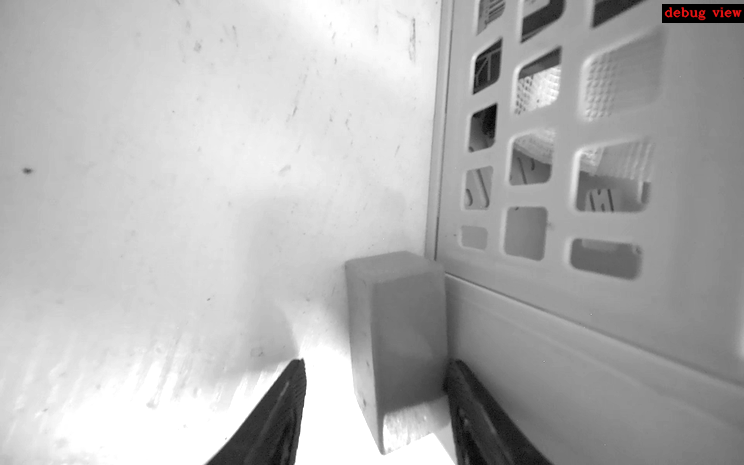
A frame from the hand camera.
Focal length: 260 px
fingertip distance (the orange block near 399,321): 0.9 inches
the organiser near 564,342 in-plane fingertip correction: 1.8 inches to the right, 1.4 inches up
